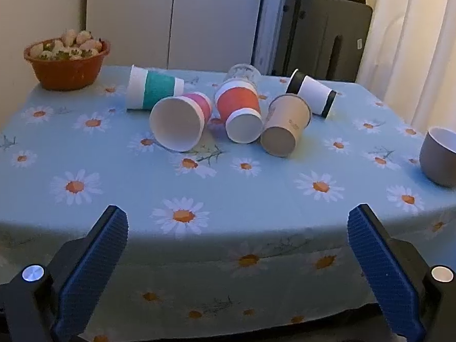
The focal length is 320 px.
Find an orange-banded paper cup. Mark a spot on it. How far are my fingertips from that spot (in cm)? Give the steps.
Where the fingertips would meet: pixel (239, 208), depth: about 13.1 cm
Orange-banded paper cup: pixel (236, 98), depth: about 47.3 cm
Forward = object depth - fingertip depth = 47.3 - 13.1 = 34.2 cm
Right of the fingertips: about -0.5 cm
Down from the fingertips: about -7.5 cm
Total distance = sqrt(forward^2 + right^2 + down^2) = sqrt(34.2^2 + (-0.5)^2 + (-7.5)^2) = 35.0 cm
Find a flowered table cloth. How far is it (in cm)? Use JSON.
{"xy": [236, 244], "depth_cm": 30.9}
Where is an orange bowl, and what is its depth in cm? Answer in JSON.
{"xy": [58, 75], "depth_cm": 50.4}
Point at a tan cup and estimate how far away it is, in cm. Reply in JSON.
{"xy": [447, 154], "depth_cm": 39.7}
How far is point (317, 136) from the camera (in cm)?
52.3
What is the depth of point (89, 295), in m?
0.076
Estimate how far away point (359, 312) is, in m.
0.593
